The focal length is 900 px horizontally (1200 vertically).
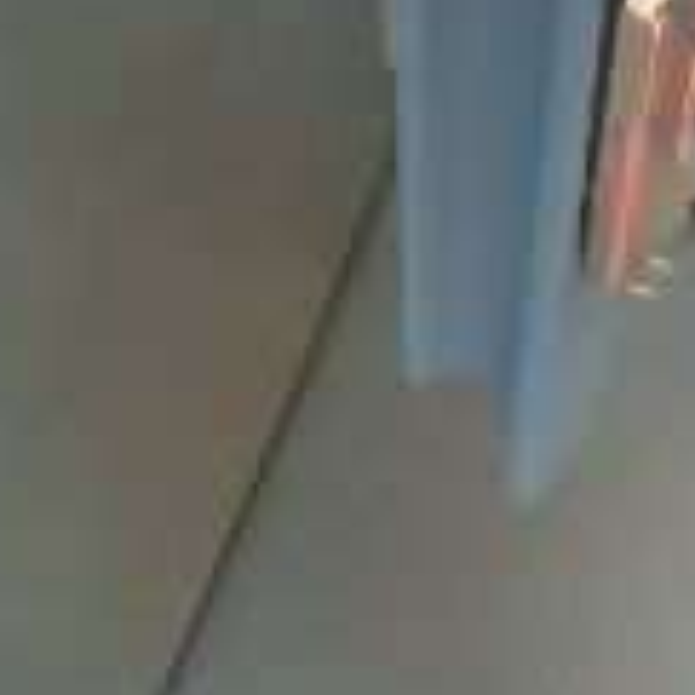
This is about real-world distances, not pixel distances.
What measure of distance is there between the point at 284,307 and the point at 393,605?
0.346 ft

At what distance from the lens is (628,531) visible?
348 mm

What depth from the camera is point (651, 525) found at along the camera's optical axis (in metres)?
0.347

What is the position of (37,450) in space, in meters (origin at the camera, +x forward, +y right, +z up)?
(0.318, -0.102, -0.026)

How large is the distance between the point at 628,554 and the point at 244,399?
6.28 inches

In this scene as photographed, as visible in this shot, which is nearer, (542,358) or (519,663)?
(542,358)

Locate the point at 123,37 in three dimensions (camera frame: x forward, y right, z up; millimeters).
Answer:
(356, -85, 90)

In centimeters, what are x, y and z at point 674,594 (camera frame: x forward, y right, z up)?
(33.4, 12.6, -7.1)

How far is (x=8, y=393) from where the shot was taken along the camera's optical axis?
315 mm

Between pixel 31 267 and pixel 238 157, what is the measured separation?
9.3 cm

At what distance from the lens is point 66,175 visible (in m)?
0.336

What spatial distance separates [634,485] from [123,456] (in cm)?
19.7

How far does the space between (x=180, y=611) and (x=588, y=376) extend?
0.216 metres

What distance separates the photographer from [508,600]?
0.342m

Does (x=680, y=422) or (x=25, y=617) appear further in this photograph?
(x=680, y=422)

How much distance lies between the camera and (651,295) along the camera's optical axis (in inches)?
15.55

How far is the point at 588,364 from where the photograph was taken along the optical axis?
0.166 m

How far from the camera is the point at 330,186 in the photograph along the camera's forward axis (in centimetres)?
41.1

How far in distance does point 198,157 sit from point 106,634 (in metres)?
0.140

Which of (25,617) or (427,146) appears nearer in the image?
(427,146)

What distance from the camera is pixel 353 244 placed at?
1.377ft

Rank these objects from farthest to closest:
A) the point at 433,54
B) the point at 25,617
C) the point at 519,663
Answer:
the point at 519,663 → the point at 25,617 → the point at 433,54

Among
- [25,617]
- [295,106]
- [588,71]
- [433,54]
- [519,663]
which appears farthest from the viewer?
[295,106]
